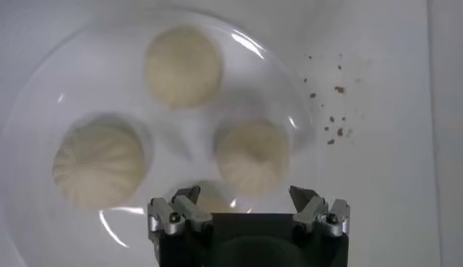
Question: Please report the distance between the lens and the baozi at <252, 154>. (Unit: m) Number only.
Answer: 0.280

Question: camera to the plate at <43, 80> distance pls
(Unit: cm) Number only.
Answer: 22.3

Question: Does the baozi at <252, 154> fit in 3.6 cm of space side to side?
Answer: No.

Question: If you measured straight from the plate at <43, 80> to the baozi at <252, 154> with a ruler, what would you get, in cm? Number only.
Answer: 22.0

